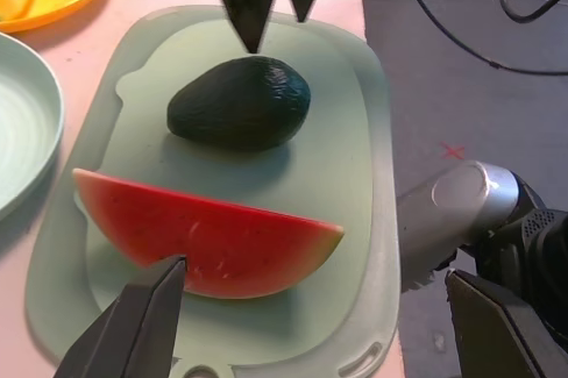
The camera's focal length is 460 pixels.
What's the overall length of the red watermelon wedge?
10.0cm
